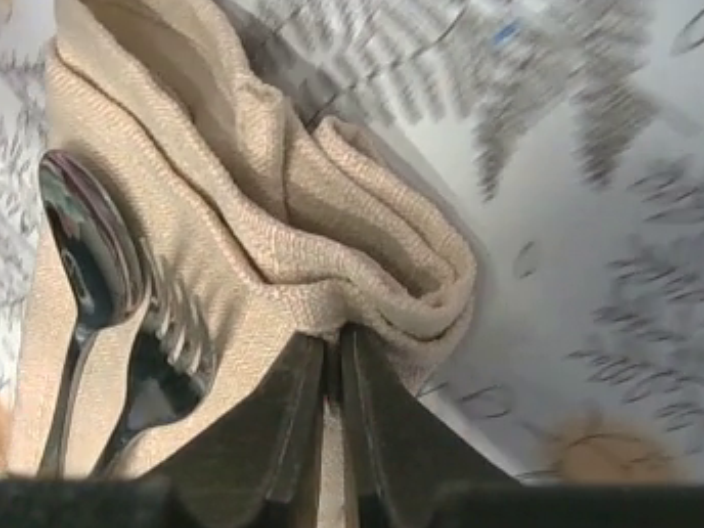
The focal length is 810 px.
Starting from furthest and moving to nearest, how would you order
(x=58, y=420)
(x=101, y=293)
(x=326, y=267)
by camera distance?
(x=58, y=420)
(x=101, y=293)
(x=326, y=267)

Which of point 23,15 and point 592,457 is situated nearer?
point 592,457

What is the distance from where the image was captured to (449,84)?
0.439 ft

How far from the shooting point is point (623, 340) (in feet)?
0.424

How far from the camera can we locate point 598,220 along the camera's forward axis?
125 millimetres

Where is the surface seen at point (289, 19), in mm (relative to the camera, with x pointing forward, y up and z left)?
(149, 46, 12)

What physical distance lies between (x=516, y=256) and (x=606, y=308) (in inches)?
0.66

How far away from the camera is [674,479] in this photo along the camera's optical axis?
131 millimetres

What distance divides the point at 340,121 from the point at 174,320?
0.058 meters

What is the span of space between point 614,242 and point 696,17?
3.5 centimetres

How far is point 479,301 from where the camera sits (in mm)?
143

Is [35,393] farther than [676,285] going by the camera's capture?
Yes

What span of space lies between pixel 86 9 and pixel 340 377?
0.309 feet

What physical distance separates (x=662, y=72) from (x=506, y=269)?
41 millimetres

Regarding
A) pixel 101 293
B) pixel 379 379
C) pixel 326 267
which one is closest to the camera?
pixel 379 379

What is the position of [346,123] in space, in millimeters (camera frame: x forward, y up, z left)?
(145, 25, 1)

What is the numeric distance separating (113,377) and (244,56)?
8.9cm

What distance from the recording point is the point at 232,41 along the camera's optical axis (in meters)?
0.150

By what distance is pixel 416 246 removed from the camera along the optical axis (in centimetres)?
13.9

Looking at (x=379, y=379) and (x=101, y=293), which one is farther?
(x=101, y=293)

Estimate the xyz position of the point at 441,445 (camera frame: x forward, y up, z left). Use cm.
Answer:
(9.0, -2.0, -1.0)

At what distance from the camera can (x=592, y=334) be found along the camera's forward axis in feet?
0.433

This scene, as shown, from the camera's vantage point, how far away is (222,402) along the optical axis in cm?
17.1
